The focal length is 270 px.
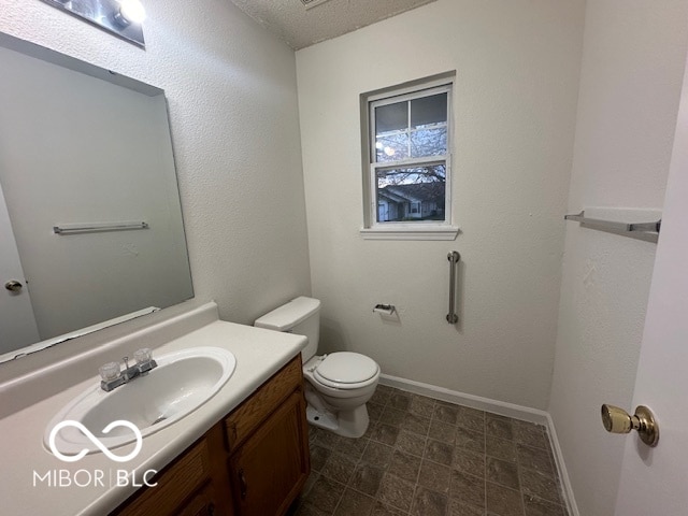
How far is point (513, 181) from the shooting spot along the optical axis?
1493 millimetres

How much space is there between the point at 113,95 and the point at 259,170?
0.73 m

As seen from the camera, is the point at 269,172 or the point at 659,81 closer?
the point at 659,81

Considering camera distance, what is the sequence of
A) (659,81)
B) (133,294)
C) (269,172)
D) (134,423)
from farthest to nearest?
1. (269,172)
2. (133,294)
3. (134,423)
4. (659,81)

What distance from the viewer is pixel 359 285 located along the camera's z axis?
2.04m

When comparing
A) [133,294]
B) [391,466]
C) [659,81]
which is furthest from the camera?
[391,466]

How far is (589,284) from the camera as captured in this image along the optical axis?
42.9 inches

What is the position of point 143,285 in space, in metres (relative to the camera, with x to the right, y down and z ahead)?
(-0.84, 0.11, 1.14)

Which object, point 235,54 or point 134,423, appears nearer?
point 134,423

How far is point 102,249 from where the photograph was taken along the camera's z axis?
102cm

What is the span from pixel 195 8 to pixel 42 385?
1642 mm

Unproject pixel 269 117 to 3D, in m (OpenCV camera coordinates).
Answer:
(-0.48, -0.89, 1.73)

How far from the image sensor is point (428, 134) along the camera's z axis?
1769 millimetres

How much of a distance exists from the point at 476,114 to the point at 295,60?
1304 mm

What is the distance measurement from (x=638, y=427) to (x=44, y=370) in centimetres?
150

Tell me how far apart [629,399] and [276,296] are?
166cm

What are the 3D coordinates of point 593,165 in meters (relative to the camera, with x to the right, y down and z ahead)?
(0.99, -0.37, 1.08)

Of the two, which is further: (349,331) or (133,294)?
(349,331)

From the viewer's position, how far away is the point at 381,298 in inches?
78.1

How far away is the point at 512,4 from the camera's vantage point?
1362 millimetres

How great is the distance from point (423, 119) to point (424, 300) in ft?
3.91

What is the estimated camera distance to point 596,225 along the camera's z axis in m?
0.96

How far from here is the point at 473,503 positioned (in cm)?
125
